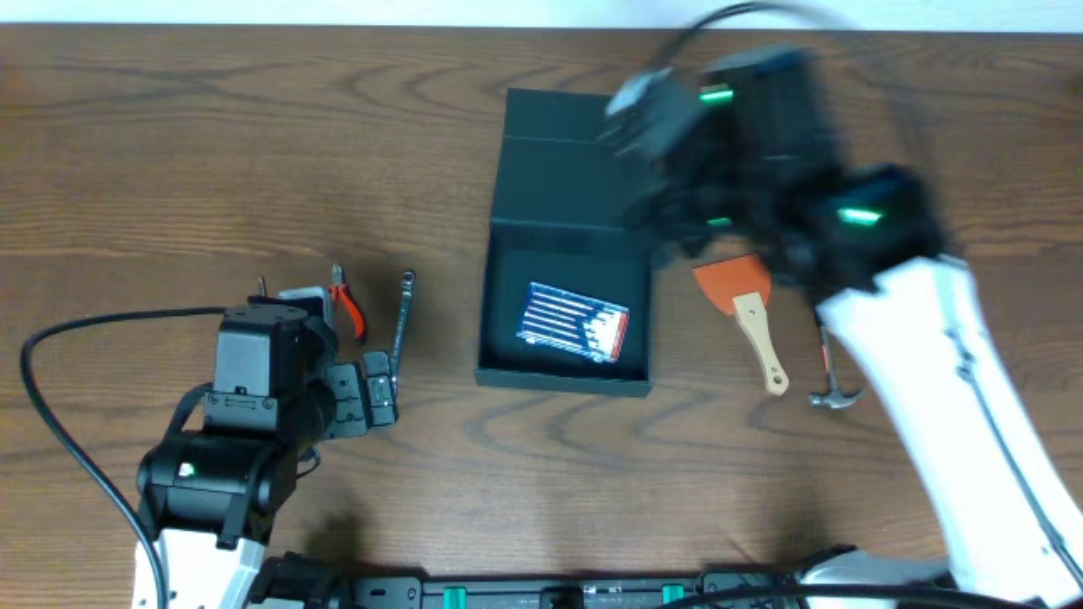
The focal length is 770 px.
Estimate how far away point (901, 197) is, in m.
0.435
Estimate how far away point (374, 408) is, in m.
0.676
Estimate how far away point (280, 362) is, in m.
0.545
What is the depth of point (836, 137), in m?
0.474
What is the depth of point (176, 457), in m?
0.483
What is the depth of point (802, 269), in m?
0.443
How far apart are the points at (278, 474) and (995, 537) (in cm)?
42.0
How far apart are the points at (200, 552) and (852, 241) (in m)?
0.419
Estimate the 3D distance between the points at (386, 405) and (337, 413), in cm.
4.2
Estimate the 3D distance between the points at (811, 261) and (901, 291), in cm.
5.0
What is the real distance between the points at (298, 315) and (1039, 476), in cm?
46.9
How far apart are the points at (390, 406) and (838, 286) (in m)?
0.399
